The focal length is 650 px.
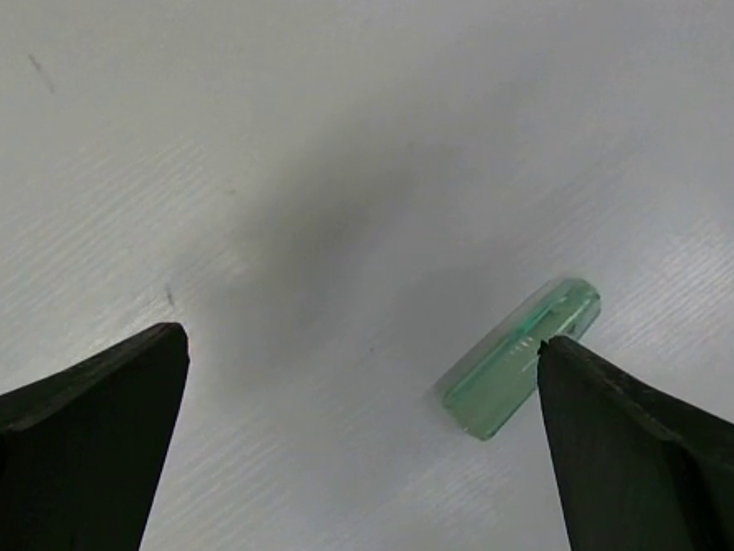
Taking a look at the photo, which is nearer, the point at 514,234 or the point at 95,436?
the point at 95,436

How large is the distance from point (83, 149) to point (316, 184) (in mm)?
94

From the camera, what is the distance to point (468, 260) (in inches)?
11.23

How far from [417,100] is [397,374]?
11.9 cm

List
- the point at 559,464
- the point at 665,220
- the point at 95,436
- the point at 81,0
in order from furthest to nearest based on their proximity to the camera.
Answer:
the point at 665,220, the point at 81,0, the point at 559,464, the point at 95,436

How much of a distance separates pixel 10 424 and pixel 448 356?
0.703ft

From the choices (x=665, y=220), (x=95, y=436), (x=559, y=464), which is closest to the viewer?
(x=95, y=436)

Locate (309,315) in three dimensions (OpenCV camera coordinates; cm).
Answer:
(-2.4, 1.7, 27.7)

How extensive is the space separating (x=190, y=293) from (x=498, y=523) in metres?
0.17

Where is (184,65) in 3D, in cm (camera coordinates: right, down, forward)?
(-7.5, -8.6, 26.8)

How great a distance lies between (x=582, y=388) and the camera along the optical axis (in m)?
0.12

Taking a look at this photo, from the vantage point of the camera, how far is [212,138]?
0.27 metres

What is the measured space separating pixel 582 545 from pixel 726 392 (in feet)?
0.76

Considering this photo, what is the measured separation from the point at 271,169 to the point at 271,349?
7.6 cm

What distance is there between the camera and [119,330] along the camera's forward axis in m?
0.27

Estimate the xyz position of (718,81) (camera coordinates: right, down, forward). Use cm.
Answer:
(16.6, -9.1, 29.9)

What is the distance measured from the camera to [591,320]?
0.29 m

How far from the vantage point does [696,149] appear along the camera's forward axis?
0.981 ft

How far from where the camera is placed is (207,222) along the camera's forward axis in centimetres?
27.0

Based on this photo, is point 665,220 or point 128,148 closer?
point 128,148

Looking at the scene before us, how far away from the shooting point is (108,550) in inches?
4.41

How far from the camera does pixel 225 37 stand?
269 mm

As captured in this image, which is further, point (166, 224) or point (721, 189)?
point (721, 189)
